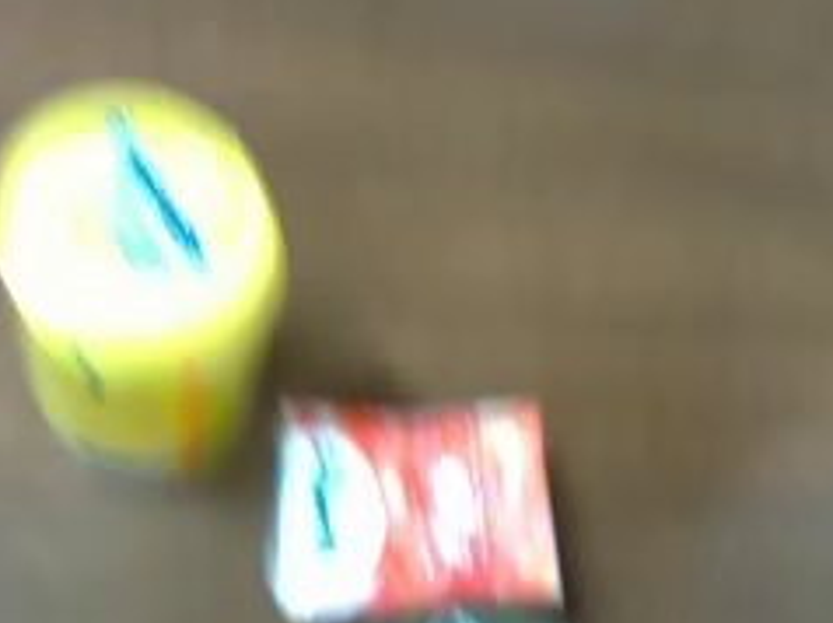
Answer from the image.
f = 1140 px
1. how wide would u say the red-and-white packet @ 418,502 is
About 7.1 cm across.
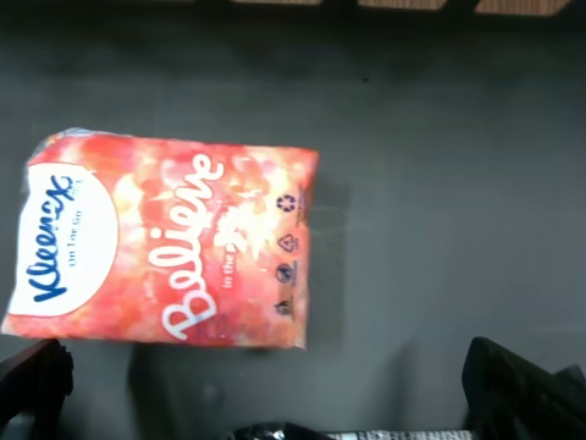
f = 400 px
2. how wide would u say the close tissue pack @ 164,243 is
About 7.0 cm across.
